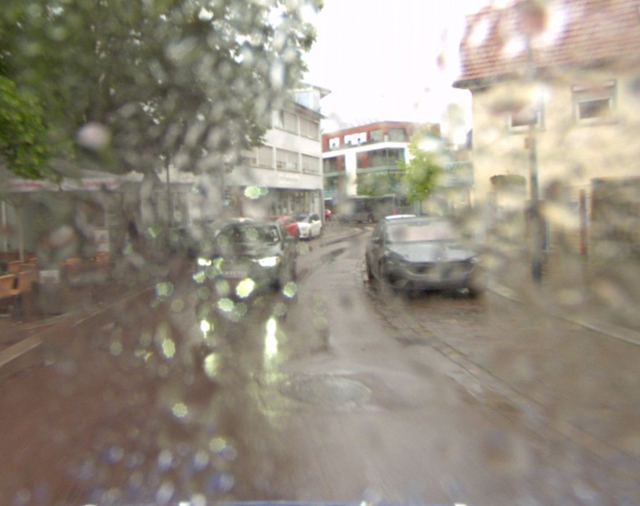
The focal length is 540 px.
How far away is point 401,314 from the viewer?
34.0ft

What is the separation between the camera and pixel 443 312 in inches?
409

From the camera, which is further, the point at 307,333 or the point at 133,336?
the point at 307,333

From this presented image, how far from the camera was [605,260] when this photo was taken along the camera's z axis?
14707 mm

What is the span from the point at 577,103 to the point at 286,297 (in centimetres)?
1276

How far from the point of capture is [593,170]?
19.5m

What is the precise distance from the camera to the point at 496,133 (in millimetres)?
20329

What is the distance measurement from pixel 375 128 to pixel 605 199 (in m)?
63.9

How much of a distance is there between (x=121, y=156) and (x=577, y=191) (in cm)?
1445

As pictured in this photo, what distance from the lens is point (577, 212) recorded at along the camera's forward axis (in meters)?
16.7

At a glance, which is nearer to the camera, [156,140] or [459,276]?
[459,276]

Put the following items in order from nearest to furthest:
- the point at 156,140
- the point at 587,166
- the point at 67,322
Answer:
1. the point at 67,322
2. the point at 156,140
3. the point at 587,166

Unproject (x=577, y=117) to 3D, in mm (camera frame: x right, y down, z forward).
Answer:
(7631, -4322, 19519)

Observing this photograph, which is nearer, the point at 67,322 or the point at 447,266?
the point at 67,322

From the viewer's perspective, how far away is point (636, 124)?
1901 centimetres

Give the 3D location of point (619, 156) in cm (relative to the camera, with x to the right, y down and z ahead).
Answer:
(862, -302, 1924)

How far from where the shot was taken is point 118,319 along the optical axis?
8.69 meters

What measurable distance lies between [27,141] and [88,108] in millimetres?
6215

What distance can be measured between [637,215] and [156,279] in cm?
1138

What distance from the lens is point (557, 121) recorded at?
19714 mm

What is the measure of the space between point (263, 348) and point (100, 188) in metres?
6.23

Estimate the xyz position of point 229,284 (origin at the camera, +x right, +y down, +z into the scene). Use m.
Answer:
(-2.00, 0.66, 11.05)

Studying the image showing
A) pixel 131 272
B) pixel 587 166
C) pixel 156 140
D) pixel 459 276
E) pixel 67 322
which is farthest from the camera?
pixel 587 166
